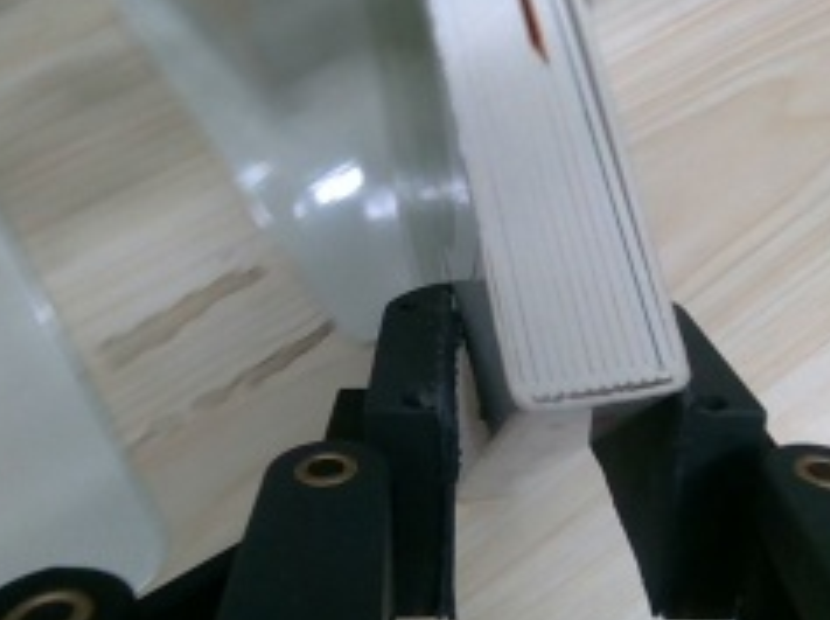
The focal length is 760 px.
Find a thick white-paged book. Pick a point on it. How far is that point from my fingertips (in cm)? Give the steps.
Where the fingertips would meet: at (527, 348), depth ≈ 11.4 cm
Thick white-paged book: at (579, 295), depth ≈ 8.2 cm
Forward = object depth − fingertip depth = 8.2 − 11.4 = -3.2 cm
Right of the fingertips ≈ 0.3 cm
Down from the fingertips ≈ -0.8 cm
Straight-line distance = √(forward² + right² + down²) = √((-3.2)² + 0.3² + (-0.8)²) = 3.3 cm
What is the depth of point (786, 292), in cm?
21.1
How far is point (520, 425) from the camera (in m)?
0.085
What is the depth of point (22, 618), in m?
0.056
